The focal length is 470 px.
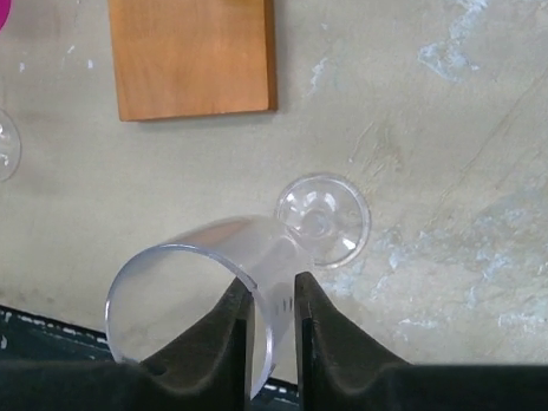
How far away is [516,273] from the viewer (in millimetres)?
294

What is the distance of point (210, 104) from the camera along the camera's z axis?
327 millimetres

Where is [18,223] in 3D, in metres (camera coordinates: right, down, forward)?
(-0.237, 0.017, 0.429)

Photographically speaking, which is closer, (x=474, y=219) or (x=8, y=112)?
(x=474, y=219)

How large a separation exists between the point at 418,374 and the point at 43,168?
1.429 ft

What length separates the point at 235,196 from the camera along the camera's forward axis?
352mm

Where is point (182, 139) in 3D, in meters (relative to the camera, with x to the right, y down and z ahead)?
(-0.070, -0.050, 0.361)

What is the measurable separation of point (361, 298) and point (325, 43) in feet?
0.58

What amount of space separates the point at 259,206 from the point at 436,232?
0.13m

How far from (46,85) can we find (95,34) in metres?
0.07

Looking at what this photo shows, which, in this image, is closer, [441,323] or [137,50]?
[441,323]

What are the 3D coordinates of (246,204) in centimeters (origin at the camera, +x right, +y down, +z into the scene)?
(-2.1, 0.0, 35.0)

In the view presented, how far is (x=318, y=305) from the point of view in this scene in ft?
0.36

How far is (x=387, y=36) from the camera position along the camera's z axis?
11.89 inches

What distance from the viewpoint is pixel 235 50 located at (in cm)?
31.6

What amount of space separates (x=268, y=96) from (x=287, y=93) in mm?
19

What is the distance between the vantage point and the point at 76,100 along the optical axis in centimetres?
38.8

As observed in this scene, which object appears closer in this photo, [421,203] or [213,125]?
[421,203]

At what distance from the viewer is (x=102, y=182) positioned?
391 millimetres

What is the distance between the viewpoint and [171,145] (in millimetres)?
364

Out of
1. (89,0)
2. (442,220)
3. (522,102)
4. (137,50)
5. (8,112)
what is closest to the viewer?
(522,102)

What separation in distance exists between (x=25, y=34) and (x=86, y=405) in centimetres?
44.2

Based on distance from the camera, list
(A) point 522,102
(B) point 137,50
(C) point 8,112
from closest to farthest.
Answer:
(A) point 522,102 < (B) point 137,50 < (C) point 8,112
